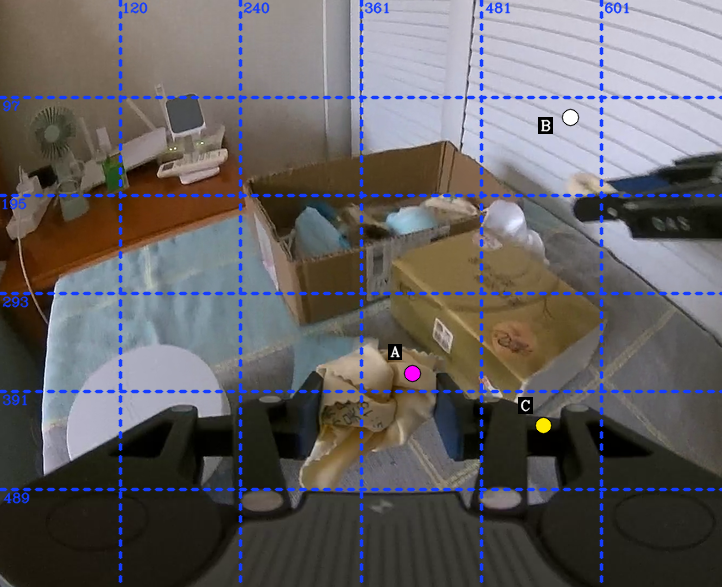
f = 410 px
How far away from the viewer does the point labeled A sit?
0.135 m
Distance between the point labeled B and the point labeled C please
0.427 m
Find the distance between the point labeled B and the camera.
0.390 m
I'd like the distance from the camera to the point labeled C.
0.092 m
